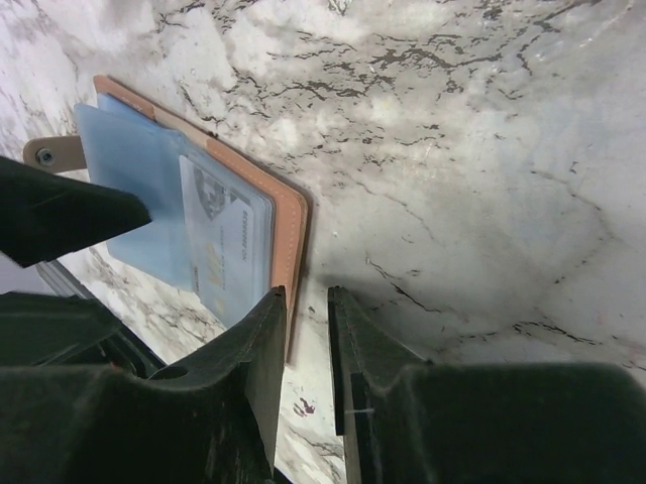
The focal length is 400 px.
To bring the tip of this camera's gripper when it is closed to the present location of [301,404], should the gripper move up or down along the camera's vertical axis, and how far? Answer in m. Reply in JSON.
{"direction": "down", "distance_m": 0.066}

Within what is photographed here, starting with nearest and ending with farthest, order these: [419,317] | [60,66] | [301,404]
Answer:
1. [419,317]
2. [301,404]
3. [60,66]

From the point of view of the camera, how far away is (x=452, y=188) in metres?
0.104

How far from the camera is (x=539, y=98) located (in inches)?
3.25

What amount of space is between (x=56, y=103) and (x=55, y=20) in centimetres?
7.4

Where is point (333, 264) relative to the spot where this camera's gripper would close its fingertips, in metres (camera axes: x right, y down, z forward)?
(0.009, -0.012, -0.001)

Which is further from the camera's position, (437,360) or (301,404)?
(301,404)

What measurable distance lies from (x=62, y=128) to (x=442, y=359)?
32.2cm

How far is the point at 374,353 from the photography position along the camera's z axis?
8.4 cm

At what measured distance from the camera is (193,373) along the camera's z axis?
0.236ft

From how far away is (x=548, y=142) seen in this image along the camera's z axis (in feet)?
0.278

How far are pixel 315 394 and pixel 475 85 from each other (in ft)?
0.520

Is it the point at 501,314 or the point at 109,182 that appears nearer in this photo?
the point at 501,314

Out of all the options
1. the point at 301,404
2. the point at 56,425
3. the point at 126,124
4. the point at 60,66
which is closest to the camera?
the point at 56,425

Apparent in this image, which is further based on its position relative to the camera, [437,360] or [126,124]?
[126,124]

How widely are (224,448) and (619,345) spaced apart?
0.089 metres

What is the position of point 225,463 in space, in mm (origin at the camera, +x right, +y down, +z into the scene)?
(-17, 37, 66)

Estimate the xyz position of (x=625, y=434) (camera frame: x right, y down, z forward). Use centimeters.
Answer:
(2.2, 1.4, 2.9)

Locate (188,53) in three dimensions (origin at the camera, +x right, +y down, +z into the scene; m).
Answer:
(-0.056, -0.077, 0.158)

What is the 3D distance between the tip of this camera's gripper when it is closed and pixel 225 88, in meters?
0.086

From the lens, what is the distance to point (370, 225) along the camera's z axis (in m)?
0.128

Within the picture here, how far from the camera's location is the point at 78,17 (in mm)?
210

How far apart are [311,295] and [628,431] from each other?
0.139m

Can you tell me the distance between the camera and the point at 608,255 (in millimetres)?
85

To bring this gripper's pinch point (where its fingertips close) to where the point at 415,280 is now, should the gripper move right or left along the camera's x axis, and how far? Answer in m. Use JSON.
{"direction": "right", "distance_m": 0.034}

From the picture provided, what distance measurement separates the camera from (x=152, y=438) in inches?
1.84
